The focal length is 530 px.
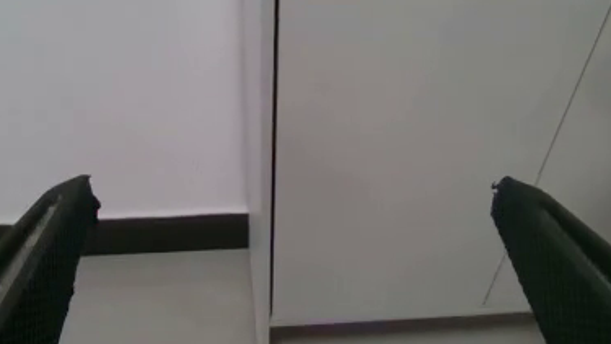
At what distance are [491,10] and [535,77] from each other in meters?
0.08

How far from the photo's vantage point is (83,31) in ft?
2.18

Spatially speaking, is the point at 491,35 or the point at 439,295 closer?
the point at 491,35

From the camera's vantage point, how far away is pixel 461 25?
444 millimetres

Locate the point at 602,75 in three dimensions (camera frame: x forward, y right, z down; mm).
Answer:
(495, 255, -83)

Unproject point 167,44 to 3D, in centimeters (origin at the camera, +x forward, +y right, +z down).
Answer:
(69.0, -18.4, -16.6)

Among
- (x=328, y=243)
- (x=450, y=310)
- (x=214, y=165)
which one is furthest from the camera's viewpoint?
(x=214, y=165)

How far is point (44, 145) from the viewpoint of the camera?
0.74 meters

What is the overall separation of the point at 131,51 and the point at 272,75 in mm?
337

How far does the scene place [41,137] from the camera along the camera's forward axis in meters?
0.73

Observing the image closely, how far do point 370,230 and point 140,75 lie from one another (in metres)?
0.38

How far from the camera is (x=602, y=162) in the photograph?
552mm

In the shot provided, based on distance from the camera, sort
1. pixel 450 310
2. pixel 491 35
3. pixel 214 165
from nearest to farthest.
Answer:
pixel 491 35 < pixel 450 310 < pixel 214 165

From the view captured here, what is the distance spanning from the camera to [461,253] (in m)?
0.61

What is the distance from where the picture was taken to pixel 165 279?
0.83 metres

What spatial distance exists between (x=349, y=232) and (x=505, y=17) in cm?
24.1

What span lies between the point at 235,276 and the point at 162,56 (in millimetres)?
367

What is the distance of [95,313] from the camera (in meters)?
0.77

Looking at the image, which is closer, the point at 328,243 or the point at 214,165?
the point at 328,243

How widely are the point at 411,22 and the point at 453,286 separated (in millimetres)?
339

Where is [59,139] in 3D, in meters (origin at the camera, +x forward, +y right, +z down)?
(0.736, -0.357, -0.048)

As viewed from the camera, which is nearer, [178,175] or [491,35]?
[491,35]

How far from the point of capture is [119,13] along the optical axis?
0.66 m
